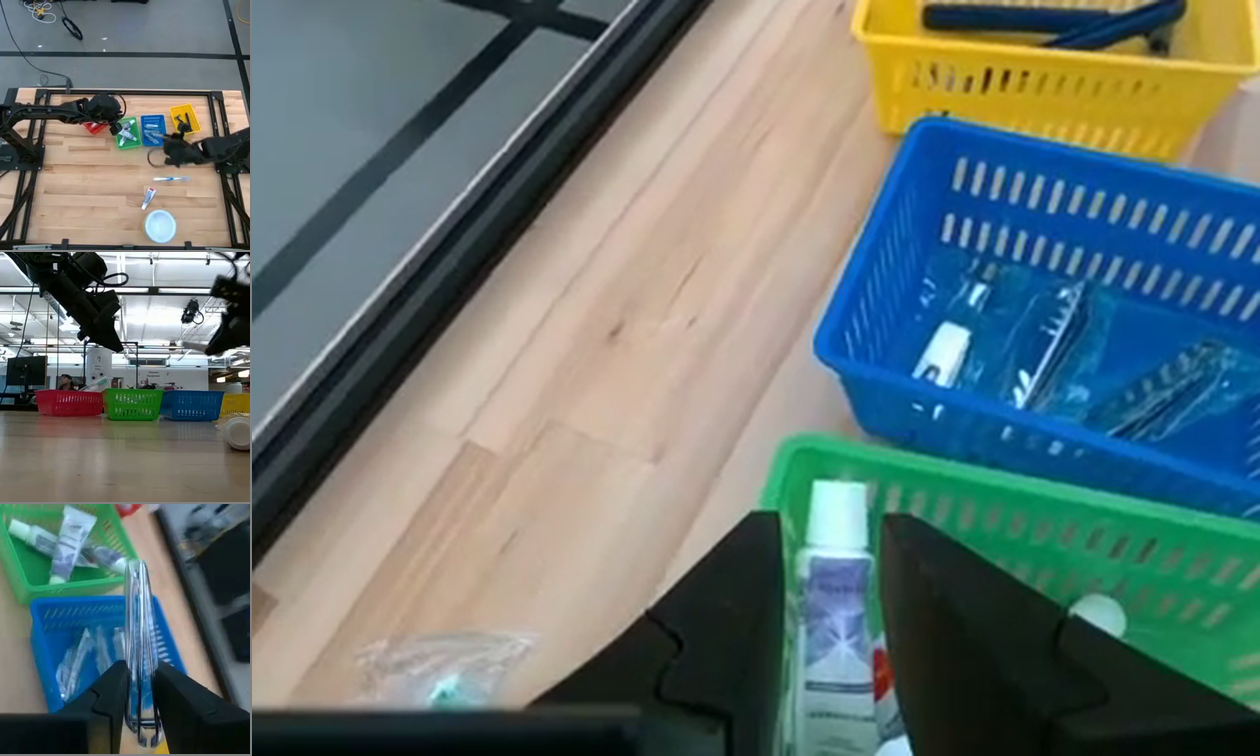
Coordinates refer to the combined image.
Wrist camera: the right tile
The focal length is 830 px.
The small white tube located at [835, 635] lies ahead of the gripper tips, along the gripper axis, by 8.8 centimetres.
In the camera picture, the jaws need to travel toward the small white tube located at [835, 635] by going down.
